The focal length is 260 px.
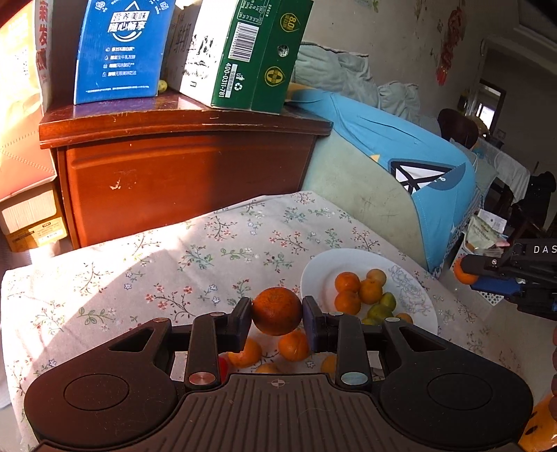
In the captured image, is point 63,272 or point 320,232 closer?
point 63,272

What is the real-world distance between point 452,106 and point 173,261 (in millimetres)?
2832

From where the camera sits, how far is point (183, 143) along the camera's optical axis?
0.313 metres

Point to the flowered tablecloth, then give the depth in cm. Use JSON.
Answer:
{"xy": [146, 278], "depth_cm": 27.4}

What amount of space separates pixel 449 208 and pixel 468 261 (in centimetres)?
21.2

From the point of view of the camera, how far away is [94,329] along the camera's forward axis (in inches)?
7.84

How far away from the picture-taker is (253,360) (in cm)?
21.3

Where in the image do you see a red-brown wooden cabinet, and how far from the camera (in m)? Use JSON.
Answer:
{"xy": [180, 174], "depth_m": 0.340}

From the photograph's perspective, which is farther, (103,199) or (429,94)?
(429,94)

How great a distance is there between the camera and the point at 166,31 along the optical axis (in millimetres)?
261

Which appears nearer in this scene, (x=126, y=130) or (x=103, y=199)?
(x=126, y=130)

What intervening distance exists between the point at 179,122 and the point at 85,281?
0.221 meters

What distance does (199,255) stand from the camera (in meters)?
0.331

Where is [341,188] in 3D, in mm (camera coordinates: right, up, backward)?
(125, 105, -508)

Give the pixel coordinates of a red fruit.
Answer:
[222, 365]

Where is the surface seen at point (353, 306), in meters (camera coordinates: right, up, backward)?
(0.085, -0.076, -0.286)

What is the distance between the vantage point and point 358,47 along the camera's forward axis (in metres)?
0.870

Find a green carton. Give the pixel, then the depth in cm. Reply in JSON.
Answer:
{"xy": [250, 52], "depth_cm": 27.1}

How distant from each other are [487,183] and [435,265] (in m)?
1.559

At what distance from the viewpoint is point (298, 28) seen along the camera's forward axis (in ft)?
0.907

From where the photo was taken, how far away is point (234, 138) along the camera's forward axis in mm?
364

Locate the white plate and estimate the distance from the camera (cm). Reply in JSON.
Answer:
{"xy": [320, 275], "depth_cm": 34.1}

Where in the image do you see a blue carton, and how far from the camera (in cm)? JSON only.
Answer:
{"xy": [118, 52], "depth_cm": 23.3}
